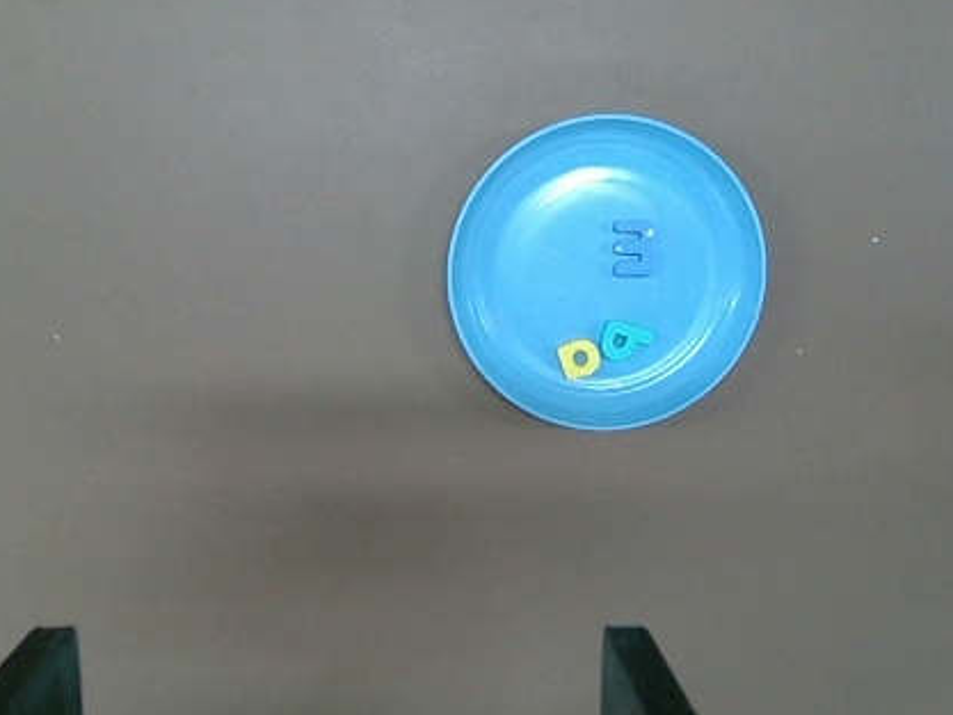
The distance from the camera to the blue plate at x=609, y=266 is 566 mm.
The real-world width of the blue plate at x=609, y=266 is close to 195 mm.
